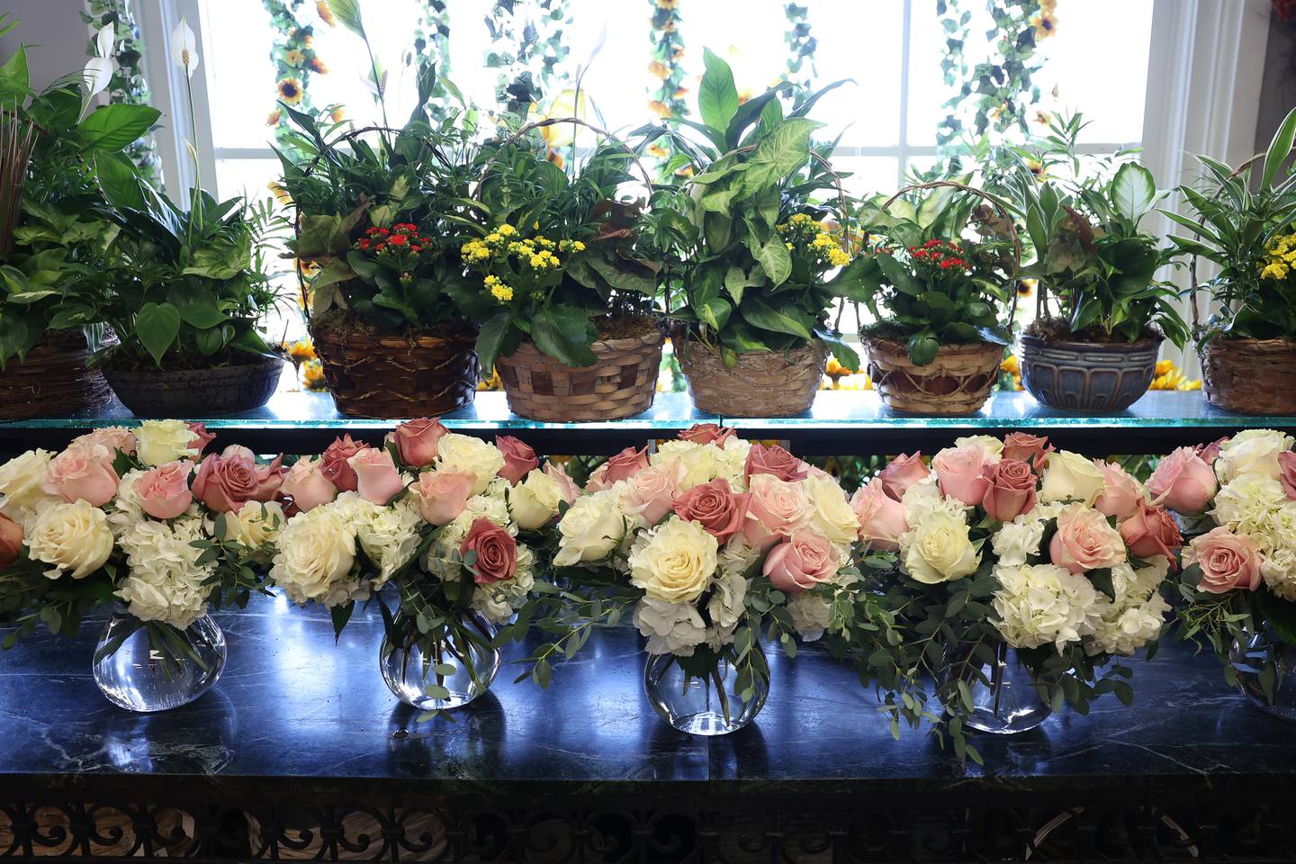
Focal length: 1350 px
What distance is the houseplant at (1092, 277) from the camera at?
1.87 m.
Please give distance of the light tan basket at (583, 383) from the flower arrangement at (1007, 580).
0.66 m.
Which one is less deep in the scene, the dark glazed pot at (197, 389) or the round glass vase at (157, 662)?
The round glass vase.
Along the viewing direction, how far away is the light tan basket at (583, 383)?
1.83 m.
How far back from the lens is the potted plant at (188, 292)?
1.86 m.
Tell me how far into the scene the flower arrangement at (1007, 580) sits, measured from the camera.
1.42 m.
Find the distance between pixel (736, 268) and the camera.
1.83 m.
